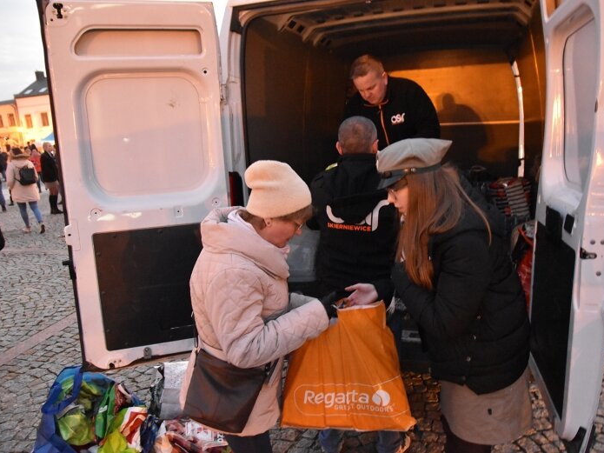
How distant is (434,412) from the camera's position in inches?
119

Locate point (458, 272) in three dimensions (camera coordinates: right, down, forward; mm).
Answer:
(547, 161, 1624)

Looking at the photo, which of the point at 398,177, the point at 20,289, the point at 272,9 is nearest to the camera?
the point at 398,177

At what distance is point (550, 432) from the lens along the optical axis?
2.77 m

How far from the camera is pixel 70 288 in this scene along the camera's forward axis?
20.5ft

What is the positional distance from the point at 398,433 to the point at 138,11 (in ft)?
8.35

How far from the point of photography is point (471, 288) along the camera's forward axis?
63.6 inches

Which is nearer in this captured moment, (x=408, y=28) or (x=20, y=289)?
(x=408, y=28)

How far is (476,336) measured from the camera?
175 cm

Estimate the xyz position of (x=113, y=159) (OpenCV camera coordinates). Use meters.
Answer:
(-0.99, -0.35, 2.47)

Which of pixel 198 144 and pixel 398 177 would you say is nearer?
pixel 398 177

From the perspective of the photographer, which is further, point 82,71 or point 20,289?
point 20,289

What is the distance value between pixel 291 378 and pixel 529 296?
132 cm

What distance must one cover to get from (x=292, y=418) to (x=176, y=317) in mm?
1039

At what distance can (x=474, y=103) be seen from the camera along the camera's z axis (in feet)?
17.7

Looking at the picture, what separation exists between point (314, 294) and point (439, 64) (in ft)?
11.6

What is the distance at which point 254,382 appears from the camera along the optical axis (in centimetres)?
177

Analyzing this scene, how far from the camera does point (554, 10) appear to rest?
2.03 metres

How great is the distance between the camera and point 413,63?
549 centimetres

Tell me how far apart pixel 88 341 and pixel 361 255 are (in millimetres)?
1579

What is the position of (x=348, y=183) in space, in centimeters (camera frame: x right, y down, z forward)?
(26, -24, 253)

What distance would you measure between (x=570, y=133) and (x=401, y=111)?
197cm

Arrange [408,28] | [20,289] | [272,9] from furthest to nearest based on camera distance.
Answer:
1. [20,289]
2. [408,28]
3. [272,9]
